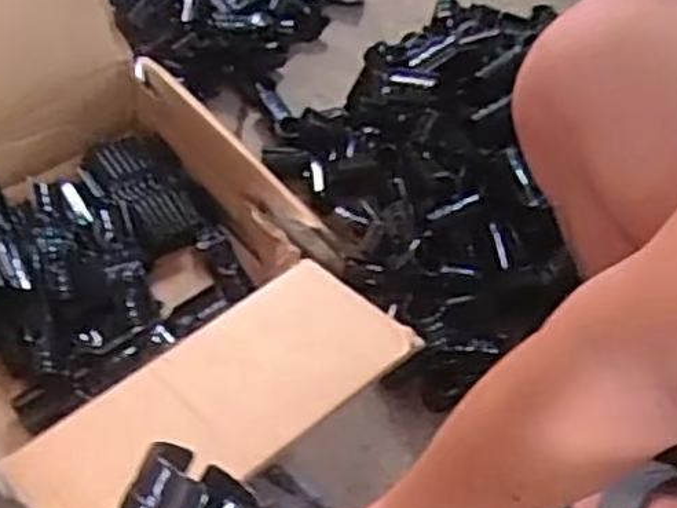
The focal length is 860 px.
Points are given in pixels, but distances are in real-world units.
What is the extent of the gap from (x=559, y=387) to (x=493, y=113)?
0.459 m

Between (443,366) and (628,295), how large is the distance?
1.310ft

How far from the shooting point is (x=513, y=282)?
824 millimetres

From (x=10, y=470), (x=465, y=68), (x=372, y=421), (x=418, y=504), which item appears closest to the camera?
(x=418, y=504)

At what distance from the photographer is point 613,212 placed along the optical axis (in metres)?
0.516

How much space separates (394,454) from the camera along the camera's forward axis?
77.0 centimetres

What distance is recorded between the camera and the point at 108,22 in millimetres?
840

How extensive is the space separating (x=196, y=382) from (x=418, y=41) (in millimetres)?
533

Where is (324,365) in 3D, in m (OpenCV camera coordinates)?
(-0.011, 0.085, 0.652)

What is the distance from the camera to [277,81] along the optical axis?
3.504 ft

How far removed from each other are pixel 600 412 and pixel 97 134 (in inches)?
24.21

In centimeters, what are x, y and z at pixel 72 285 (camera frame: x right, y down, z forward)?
(-23.7, 2.8, 75.3)

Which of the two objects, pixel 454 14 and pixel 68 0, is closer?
pixel 68 0

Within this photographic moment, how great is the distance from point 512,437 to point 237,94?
696 millimetres

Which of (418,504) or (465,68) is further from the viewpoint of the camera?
(465,68)

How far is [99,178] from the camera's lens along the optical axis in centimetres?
85.4

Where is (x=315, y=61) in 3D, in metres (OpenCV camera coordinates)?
(-0.030, -0.244, 1.098)

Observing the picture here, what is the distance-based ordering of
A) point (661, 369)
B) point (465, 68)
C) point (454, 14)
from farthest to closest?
point (454, 14)
point (465, 68)
point (661, 369)

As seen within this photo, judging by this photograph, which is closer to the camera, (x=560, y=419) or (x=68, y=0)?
(x=560, y=419)

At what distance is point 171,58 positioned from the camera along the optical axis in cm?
102.7

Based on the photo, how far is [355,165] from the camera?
2.941ft

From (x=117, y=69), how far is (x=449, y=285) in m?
0.387

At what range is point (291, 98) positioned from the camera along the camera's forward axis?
3.578 ft
